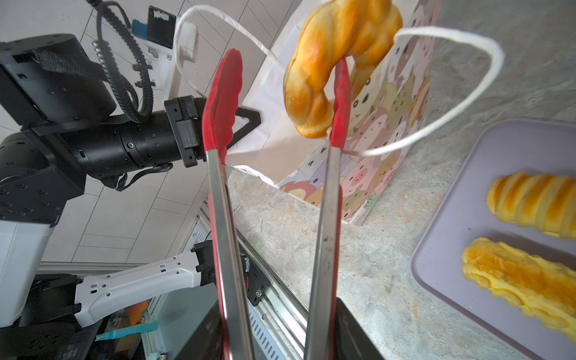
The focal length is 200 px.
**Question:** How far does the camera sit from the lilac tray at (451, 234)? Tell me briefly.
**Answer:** 0.313 meters.

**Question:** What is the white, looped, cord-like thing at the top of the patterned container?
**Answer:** A bag handle

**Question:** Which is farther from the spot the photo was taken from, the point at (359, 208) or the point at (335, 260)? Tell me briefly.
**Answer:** Probably the point at (359, 208).

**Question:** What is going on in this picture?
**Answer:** Red-tipped metal tongs are at a ring-shaped pastry by a patterned paper bag, with more pastries on a tray to the right and a robot arm on the left.

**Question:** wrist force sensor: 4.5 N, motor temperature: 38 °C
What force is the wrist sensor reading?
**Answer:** 4.5 N

